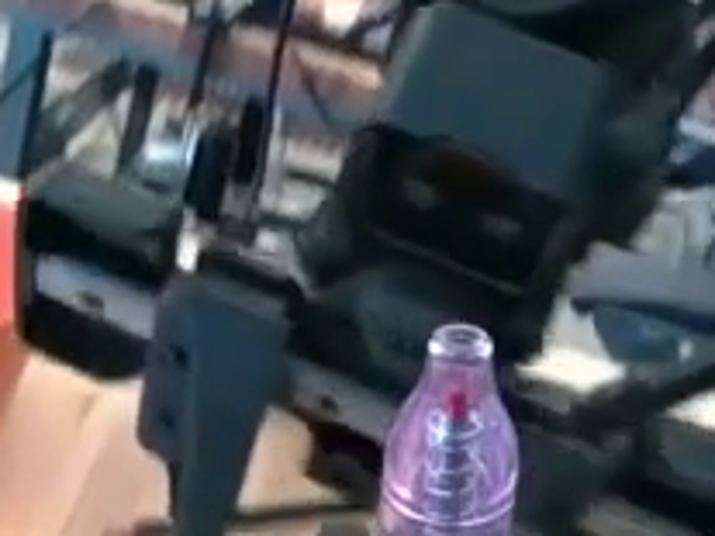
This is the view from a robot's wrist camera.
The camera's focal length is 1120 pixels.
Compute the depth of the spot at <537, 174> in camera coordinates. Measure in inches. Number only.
9.8
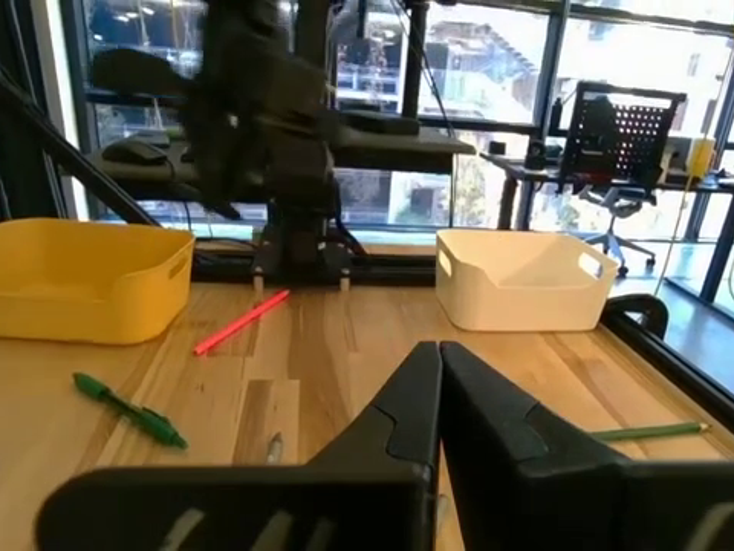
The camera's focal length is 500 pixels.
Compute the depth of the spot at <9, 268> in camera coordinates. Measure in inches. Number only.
21.0
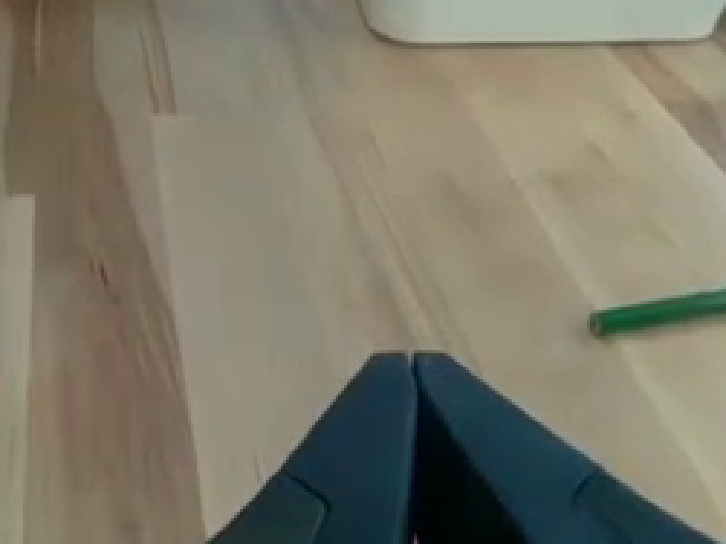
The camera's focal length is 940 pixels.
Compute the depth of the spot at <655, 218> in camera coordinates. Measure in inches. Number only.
13.7
